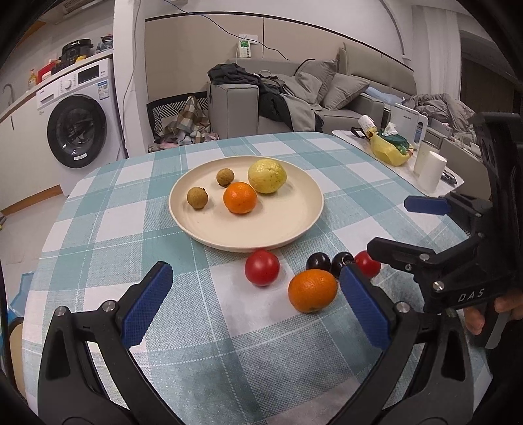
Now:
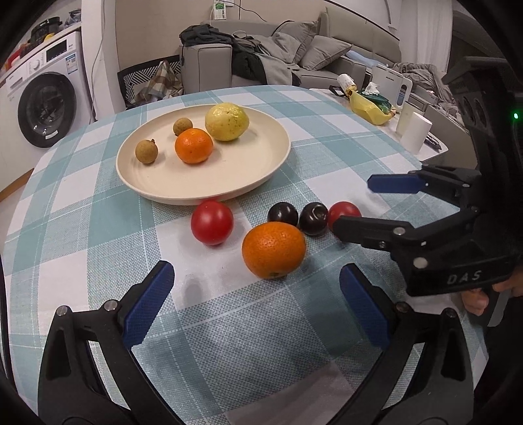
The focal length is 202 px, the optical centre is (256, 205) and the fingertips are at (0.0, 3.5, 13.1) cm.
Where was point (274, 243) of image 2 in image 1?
[315, 286]
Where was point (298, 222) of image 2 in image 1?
[330, 268]
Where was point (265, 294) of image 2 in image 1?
[303, 324]
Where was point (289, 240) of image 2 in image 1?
[326, 283]
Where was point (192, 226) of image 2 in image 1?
[246, 271]
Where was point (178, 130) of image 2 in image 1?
[222, 180]
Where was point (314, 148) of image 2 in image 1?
[341, 199]
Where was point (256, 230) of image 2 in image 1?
[301, 276]
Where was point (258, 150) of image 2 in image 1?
[295, 203]
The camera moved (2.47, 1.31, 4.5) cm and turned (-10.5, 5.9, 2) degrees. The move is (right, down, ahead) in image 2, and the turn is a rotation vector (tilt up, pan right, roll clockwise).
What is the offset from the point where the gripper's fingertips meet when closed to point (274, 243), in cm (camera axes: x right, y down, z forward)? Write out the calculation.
Same point in image 1: (315, 286)
Lens distortion: too large to triangulate
Depth: about 13.7 cm
Right of the camera = (x - centre x) * depth / focal length = (274 - 256) * 13.7 / 202 = 1.2 cm
Down from the camera = (y - centre y) * depth / focal length = (243 - 205) * 13.7 / 202 = 2.6 cm
Offset = (right, down, depth) - fingertips = (1.2, 2.6, 13.7) - (0.0, 3.5, 13.1) = (1.2, -0.9, 0.6) cm
Between the fingers? maybe
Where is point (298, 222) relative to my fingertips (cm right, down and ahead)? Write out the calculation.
Same point in image 1: (330, 268)
Lens distortion: small
With the camera's turn undone = (330, 268) rotated by (10.5, -5.9, -2) degrees = (306, 226)
Parallax in x = 306 - 298 = 8 px, too small to triangulate
Depth: about 18.6 cm
Right of the camera = (x - centre x) * depth / focal length = (298 - 256) * 18.6 / 202 = 3.9 cm
Down from the camera = (y - centre y) * depth / focal length = (222 - 205) * 18.6 / 202 = 1.6 cm
Offset = (right, down, depth) - fingertips = (3.9, 1.6, 18.6) - (0.0, 3.5, 13.1) = (3.9, -1.9, 5.5) cm
Between the fingers? no
